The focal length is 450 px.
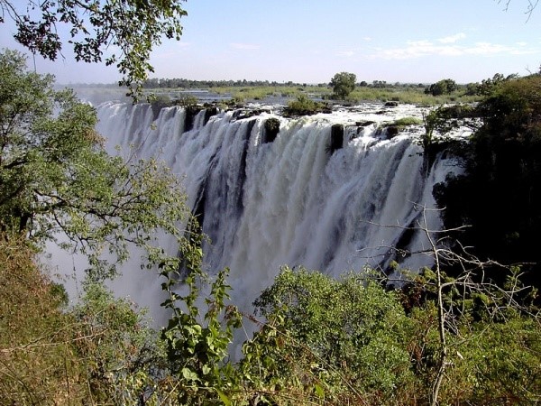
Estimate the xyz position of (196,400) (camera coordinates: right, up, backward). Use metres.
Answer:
(-0.46, -1.23, -2.78)

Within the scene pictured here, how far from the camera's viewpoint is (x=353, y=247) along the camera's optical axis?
1391 cm

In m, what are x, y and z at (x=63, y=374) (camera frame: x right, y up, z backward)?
(-2.18, -1.81, -4.71)

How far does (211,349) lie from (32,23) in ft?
11.8

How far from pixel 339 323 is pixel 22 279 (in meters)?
5.27

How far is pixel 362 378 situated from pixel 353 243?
820 cm

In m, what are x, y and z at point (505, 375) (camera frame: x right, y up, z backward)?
(2.58, -1.90, -4.91)

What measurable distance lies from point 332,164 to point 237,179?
221 inches

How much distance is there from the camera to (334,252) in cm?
1466

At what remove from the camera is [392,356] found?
20.6 ft

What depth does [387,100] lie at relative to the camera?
3334cm

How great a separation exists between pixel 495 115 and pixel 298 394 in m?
12.1

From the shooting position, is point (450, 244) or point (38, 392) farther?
point (450, 244)

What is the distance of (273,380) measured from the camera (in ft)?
9.88

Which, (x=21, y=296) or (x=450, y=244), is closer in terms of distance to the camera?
(x=21, y=296)

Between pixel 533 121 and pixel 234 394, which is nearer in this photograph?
pixel 234 394

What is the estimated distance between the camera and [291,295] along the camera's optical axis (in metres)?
7.82

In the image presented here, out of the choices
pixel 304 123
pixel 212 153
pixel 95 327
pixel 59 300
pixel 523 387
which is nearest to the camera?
pixel 523 387

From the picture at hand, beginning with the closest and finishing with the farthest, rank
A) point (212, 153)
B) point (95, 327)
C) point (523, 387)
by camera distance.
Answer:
point (523, 387)
point (95, 327)
point (212, 153)

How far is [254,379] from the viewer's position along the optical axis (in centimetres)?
306

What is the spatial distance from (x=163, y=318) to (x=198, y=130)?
35.7 feet

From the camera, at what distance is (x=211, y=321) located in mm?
2582

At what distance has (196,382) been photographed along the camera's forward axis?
2.54m
